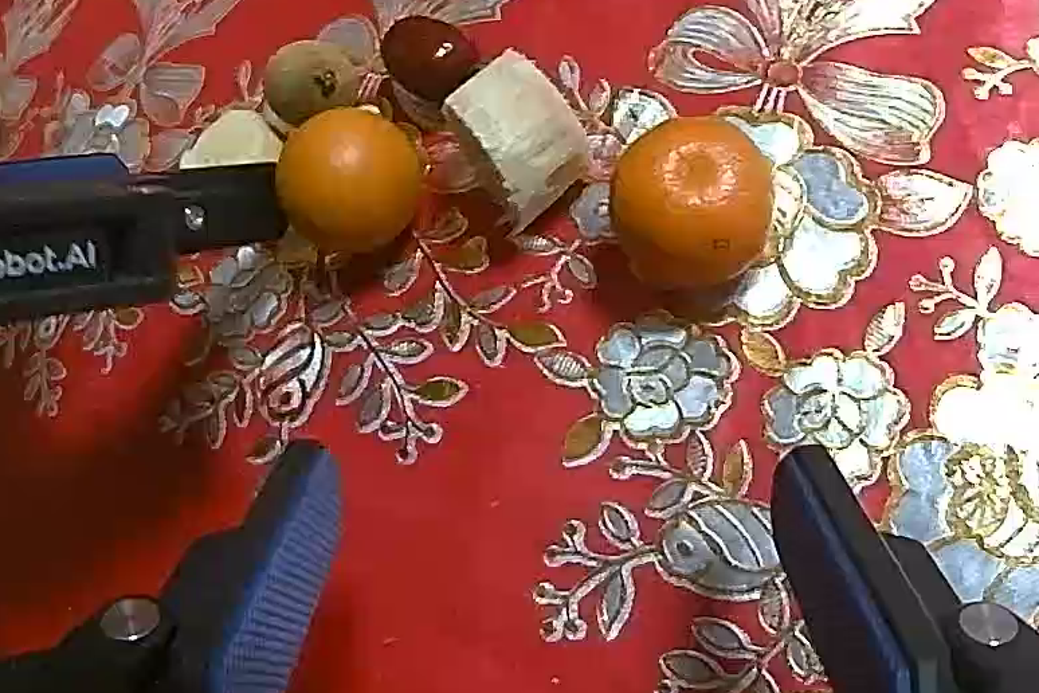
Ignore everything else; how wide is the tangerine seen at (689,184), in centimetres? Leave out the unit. 3.1
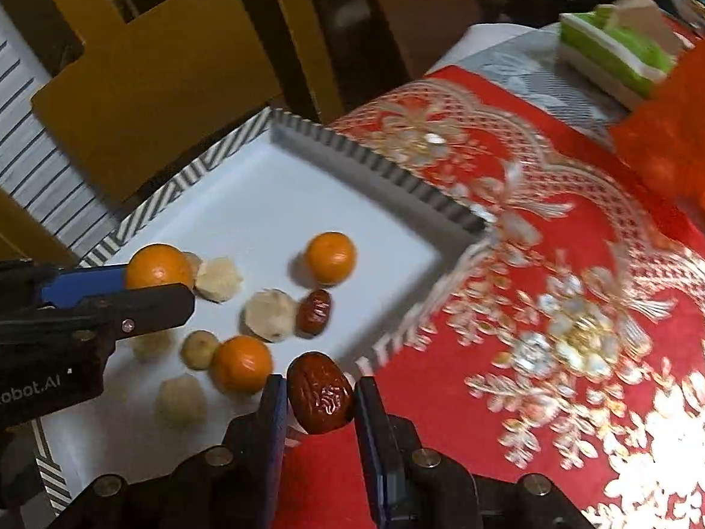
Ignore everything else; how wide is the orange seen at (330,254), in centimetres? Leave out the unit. 3.0
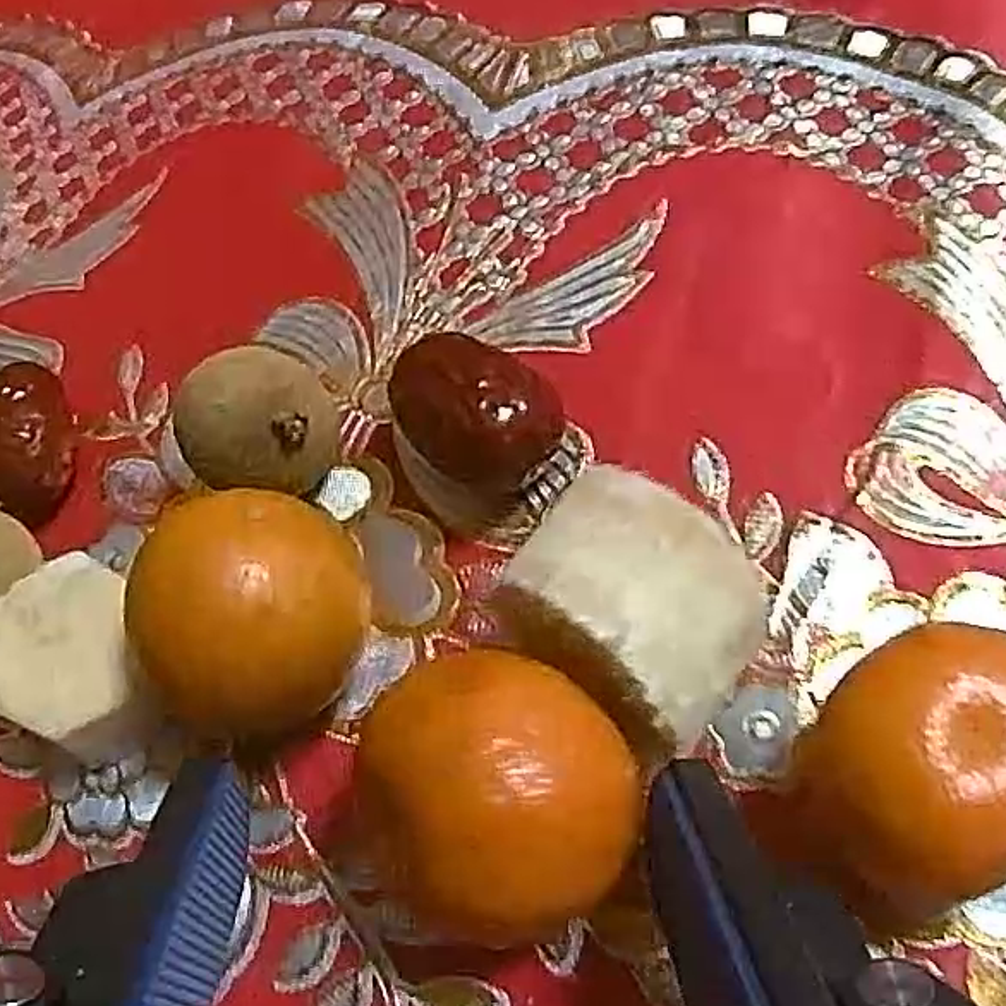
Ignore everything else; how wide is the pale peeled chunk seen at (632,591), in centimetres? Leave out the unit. 2.9
